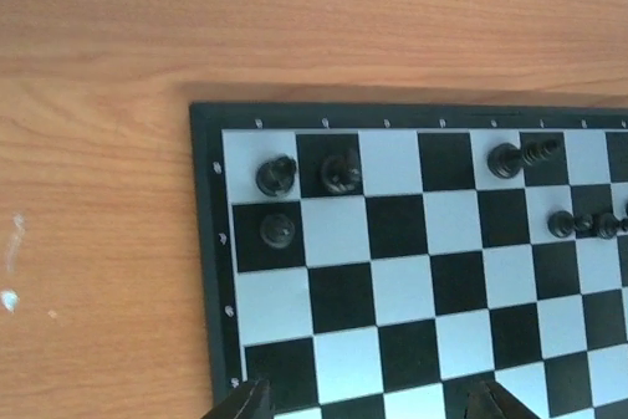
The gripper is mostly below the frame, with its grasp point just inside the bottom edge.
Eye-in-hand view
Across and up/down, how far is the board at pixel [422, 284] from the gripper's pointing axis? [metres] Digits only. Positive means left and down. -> [-0.026, 0.053]
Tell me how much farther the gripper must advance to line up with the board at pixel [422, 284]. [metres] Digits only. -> 0.140
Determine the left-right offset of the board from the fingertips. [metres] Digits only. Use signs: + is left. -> -0.026
